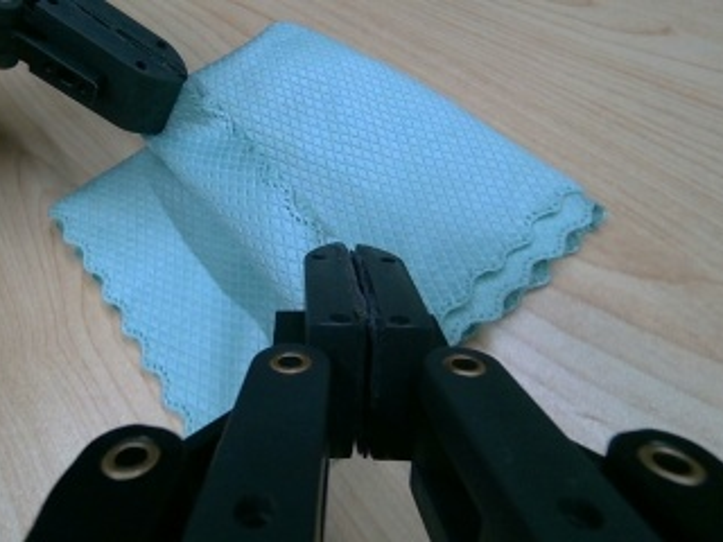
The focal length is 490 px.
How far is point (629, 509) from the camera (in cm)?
4.8
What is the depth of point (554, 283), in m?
0.133
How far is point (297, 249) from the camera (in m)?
0.124
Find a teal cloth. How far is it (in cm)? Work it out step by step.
Position in the image: (310, 152)
Edge pixels: (126, 333), (471, 118)
Apparent span = sqrt((471 - 126)^2 + (333 - 118)^2) = 407 px
Actual span: about 12.6 cm
Distance from the camera = focal length * actual span / apparent span = 490 * 12.6 / 407 = 15.2 cm
